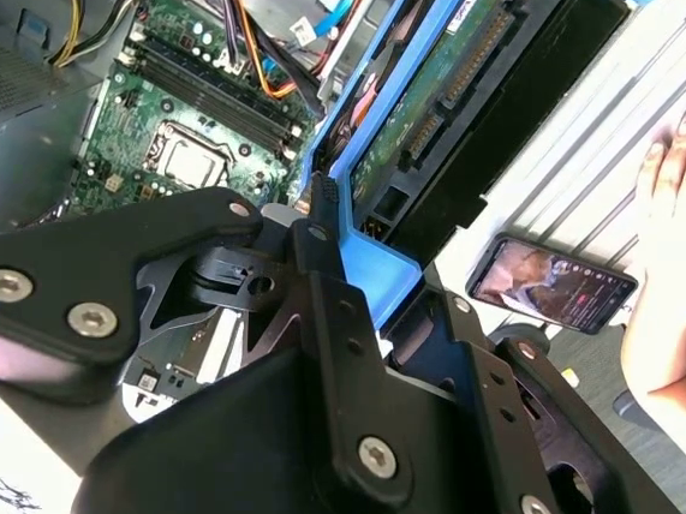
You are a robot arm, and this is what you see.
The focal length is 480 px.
If I drew a straight line from the spot at <564, 203> to the motherboard at pixel <176, 127>, how long would it be?
Options: 36.6 cm | 20.0 cm
Answer:
36.6 cm
Compute the depth of the spot at <194, 404> in camera coordinates.
Options: 24.9 cm | 12.7 cm | 3.3 cm | 6.5 cm
Answer:
6.5 cm
Guess how far the motherboard at pixel <176, 127> is from the lens.
Options: 29.1 cm | 40.8 cm
Answer:
40.8 cm
Can you tell me whether the spot at <562, 253> or the spot at <469, 115> is closer to the camera?
Options: the spot at <469, 115> | the spot at <562, 253>
Answer:
the spot at <469, 115>
How far is the spot at <469, 115> away from the disk at pixel <449, 81>?
Options: 2.0 cm | 1.0 cm
Answer:
1.0 cm
Does the disk at pixel <449, 81> lie beyond 20 cm of the camera?
Options: No | Yes
Answer:
No
what is distance of the spot at <4, 203> to the camera
Options: 34.1 cm | 13.7 cm | 21.6 cm | 8.7 cm
Answer:
34.1 cm
